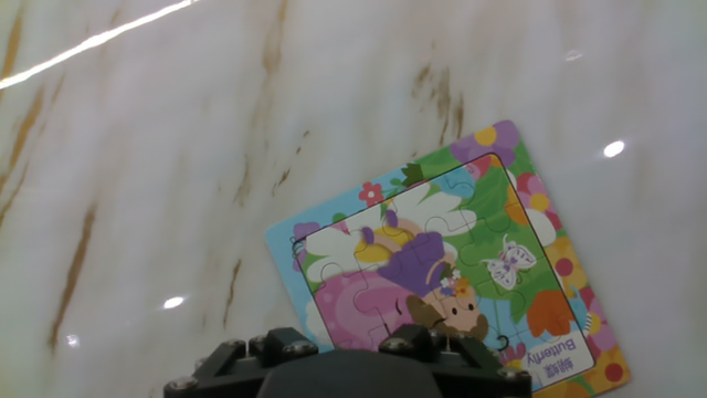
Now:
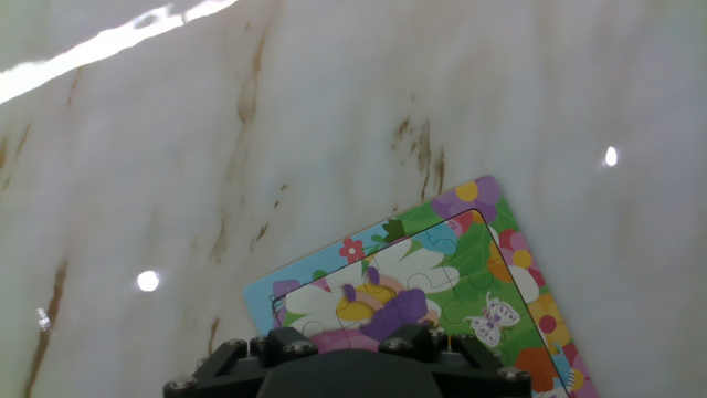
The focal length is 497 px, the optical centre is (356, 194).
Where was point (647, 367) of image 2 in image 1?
[666, 312]
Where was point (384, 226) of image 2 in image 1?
[403, 170]
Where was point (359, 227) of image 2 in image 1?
[379, 171]
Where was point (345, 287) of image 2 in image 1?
[363, 230]
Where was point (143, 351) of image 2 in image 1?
[166, 291]
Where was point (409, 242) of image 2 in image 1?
[427, 186]
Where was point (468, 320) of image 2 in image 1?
[485, 262]
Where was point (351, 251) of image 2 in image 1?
[370, 195]
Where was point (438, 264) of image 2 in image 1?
[455, 208]
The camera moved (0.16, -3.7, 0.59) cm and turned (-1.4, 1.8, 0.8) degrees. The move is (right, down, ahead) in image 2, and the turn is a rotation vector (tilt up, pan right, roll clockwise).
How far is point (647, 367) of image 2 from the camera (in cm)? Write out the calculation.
In image 1: (666, 312)
Lens distortion: small
Corrected for the turn = (666, 312) rotated by (1.4, -1.8, -0.8) degrees = (645, 293)
Shift in y = 293 - 367 = -74 px
Pixels from centre = 293 - 194 = 99 px
Depth = (focal length * move down - pixels from centre * move ahead) / shift = (497 * (-3.7) - 99 * 0.59) / (-74) = (-1838.9 - 58.41) / (-74) = -1897.31 / (-74) = 25.6 cm
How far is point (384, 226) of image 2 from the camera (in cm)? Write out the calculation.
In image 1: (403, 170)
Lens distortion: small
Corrected for the turn = (403, 170) rotated by (1.4, -1.8, -0.8) degrees = (387, 157)
Shift in y = 157 - 226 = -69 px
Pixels from centre = 157 - 194 = -37 px
Depth = (focal length * move down - pixels from centre * move ahead) / shift = (497 * (-3.7) - (-37) * 0.59) / (-69) = (-1838.9 - (-21.83)) / (-69) = -1817.07 / (-69) = 26.3 cm
